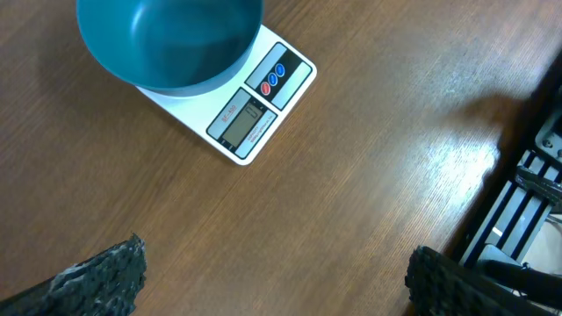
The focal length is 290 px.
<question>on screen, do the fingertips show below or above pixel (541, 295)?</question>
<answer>Above</answer>
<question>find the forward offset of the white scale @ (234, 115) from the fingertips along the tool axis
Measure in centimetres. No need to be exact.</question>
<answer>Approx. 25 centimetres</answer>
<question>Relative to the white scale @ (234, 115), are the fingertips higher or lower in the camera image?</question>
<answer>Lower</answer>
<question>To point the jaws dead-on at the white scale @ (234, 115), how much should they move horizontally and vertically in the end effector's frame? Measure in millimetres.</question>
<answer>54 millimetres left; 29 millimetres down</answer>
